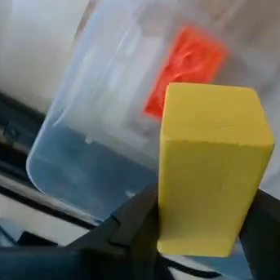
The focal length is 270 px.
- Let's figure out how wide the yellow block at column 211, row 163 is.
A) 2.4in
B) 1.1in
- B) 1.1in
- Please tell me the depth of the yellow block at column 211, row 163 as seen from the camera.
A) 1.6in
B) 5.1in
C) 2.8in
D) 9.2in
- C) 2.8in
